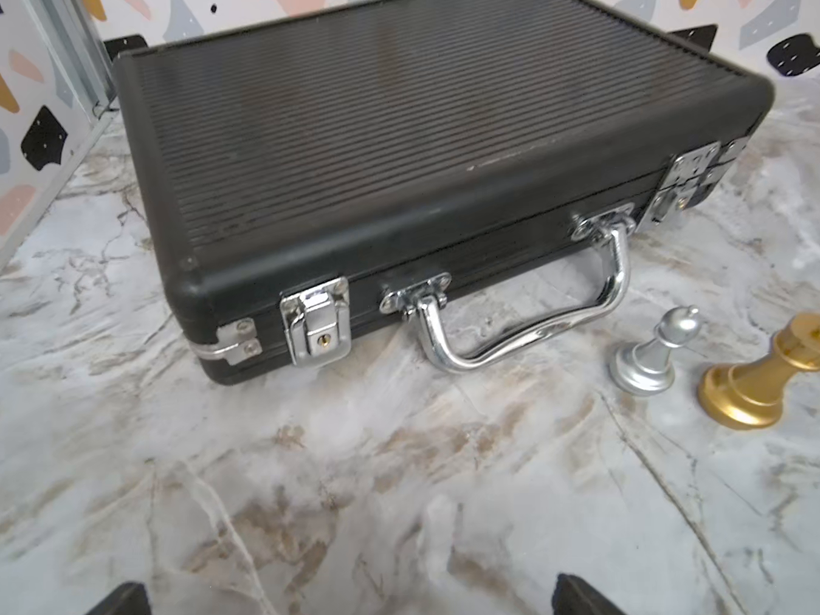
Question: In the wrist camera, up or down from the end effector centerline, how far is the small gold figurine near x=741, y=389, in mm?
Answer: up 5 mm

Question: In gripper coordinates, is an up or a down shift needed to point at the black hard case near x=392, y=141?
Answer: up

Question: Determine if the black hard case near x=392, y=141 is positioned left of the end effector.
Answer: no

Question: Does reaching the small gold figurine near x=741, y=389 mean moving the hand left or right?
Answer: right

